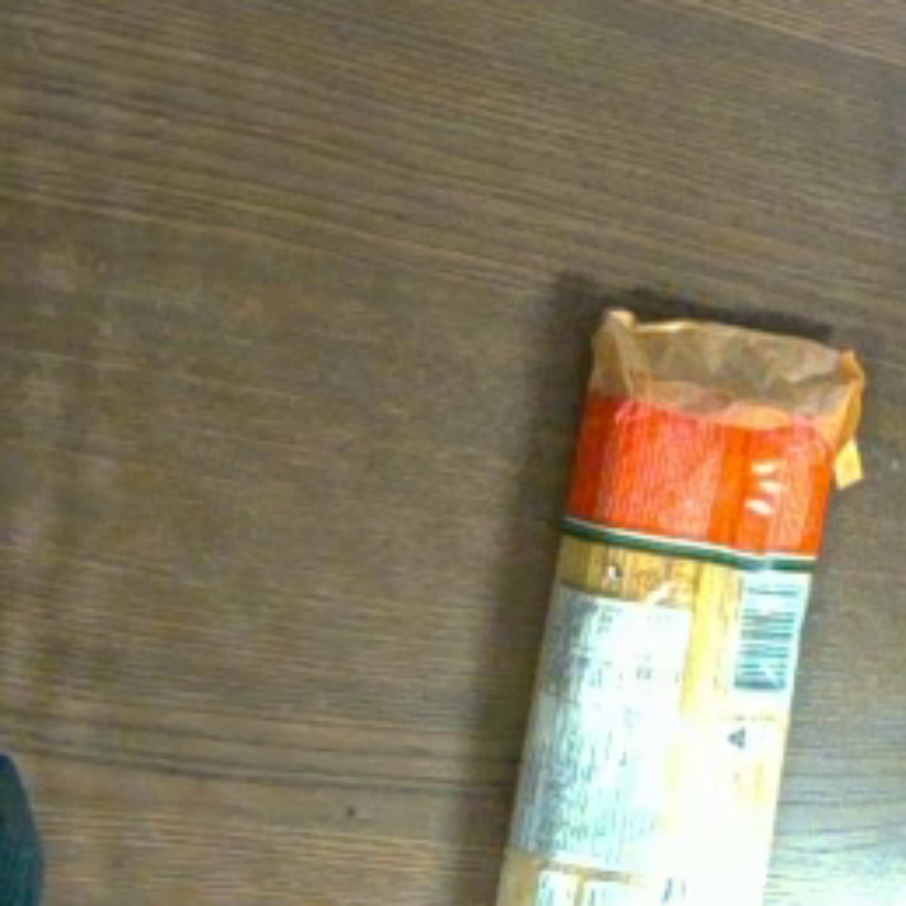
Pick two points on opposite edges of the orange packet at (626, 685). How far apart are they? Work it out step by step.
Physical size ≈ 7.9 cm
Edge pixels: (539, 670), (787, 713)
Size in pixels = √((787 − 539)² + (713 − 670)²) = 252 px
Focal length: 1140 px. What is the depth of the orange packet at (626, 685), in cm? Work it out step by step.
Distance from the camera = focal length × physical size ÷ size in pixels = 1140 × 7.9 ÷ 252 = 35.7 cm
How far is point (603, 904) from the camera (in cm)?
34.1
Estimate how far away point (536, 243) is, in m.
0.369
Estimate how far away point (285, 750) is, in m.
0.352
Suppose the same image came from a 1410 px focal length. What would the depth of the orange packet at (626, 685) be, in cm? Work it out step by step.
Distance from the camera = focal length × physical size ÷ size in pixels = 1410 × 7.9 ÷ 252 = 44.2 cm
